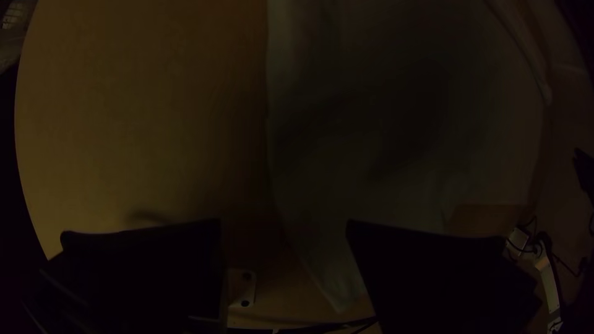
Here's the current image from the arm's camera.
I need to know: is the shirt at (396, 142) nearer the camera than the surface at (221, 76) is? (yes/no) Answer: no
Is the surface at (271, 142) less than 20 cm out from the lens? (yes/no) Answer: yes
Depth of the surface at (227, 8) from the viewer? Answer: 10.7 cm
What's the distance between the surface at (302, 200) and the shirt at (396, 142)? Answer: 8.7 cm
